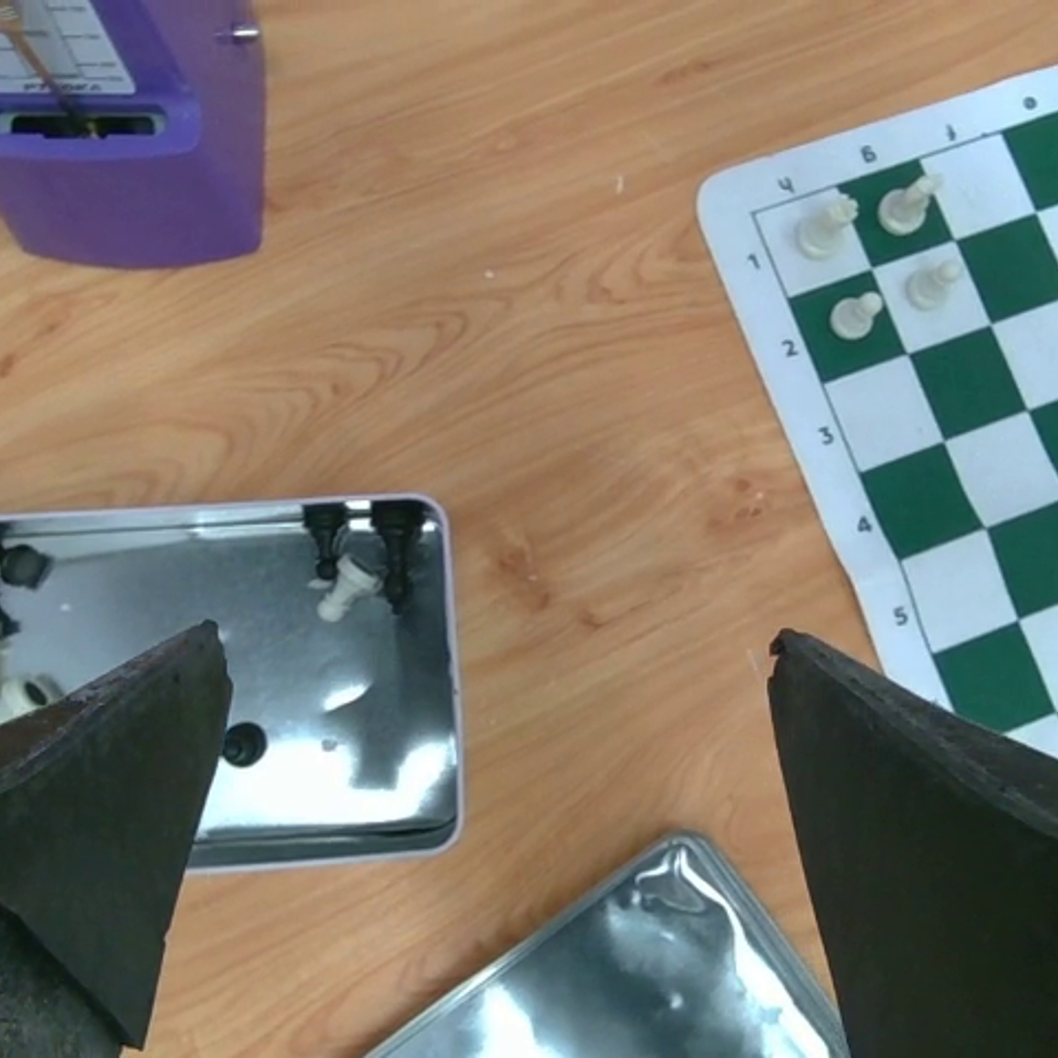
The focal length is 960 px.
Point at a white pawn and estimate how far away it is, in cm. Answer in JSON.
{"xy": [823, 230], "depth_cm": 37.5}
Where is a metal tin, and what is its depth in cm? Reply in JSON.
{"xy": [662, 970], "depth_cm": 33.7}
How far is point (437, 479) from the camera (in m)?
0.360
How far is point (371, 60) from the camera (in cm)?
38.2
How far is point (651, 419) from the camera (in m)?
0.366
